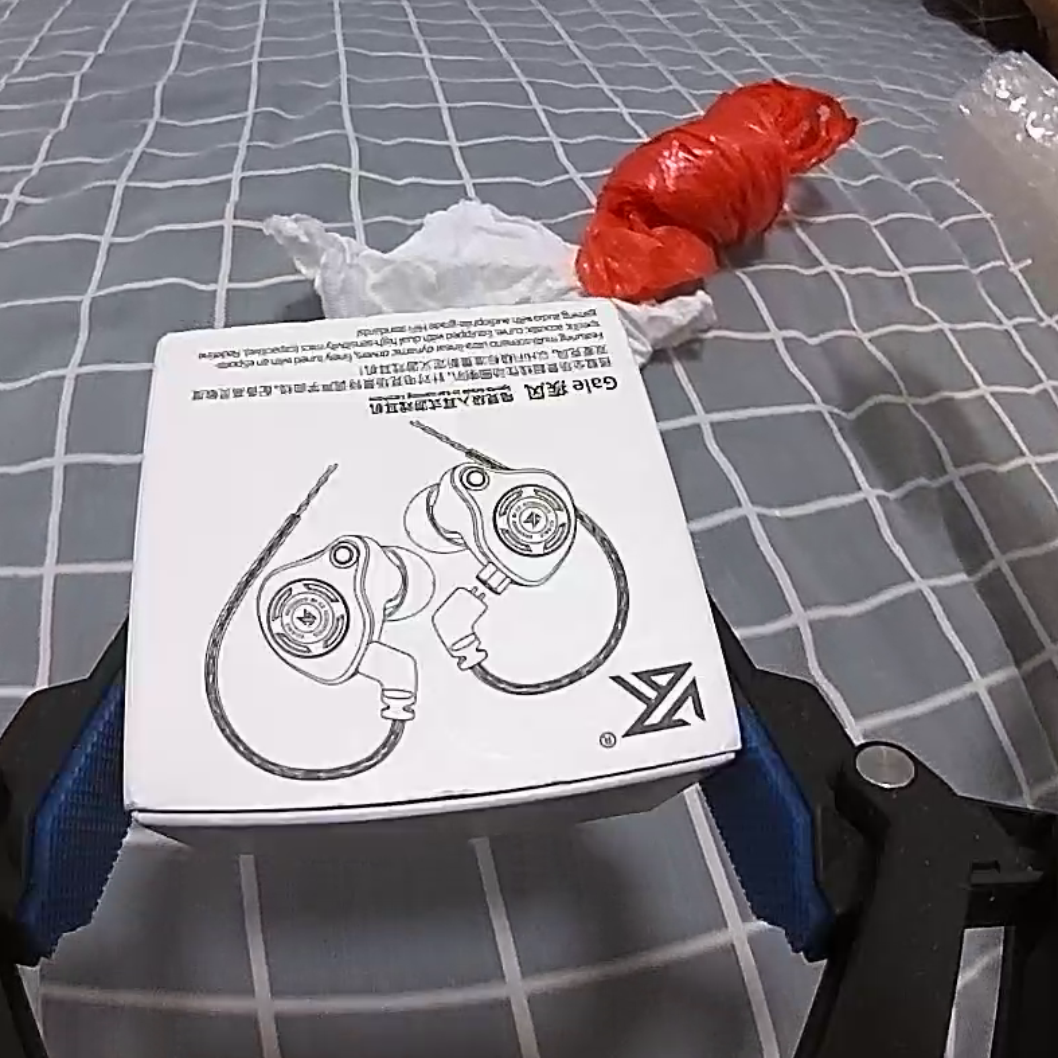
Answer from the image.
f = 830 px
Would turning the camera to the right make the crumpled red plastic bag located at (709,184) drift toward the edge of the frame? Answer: no
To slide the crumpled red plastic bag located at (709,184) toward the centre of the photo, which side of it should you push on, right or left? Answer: right
